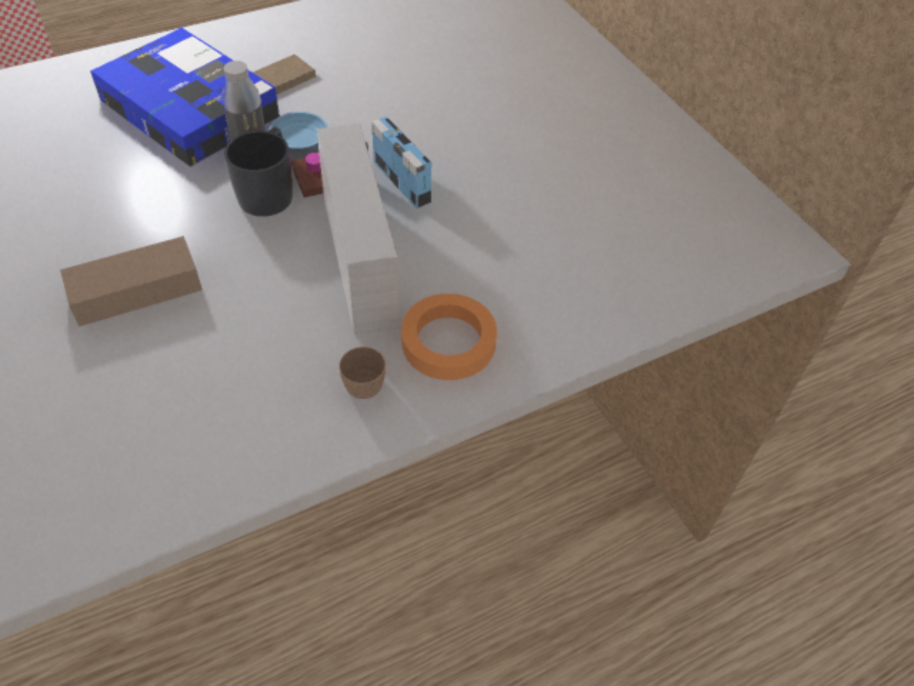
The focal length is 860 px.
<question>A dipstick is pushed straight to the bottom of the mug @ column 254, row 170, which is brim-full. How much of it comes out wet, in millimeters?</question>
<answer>78</answer>
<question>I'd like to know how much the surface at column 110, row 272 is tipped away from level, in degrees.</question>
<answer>0</answer>
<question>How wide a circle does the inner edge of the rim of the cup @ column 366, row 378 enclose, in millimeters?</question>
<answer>49</answer>
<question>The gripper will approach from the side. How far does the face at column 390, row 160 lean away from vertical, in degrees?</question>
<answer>0</answer>
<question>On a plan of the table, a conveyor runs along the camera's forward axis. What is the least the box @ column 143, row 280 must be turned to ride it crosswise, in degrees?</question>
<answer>25</answer>
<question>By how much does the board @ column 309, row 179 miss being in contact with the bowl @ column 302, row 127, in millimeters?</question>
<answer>12</answer>
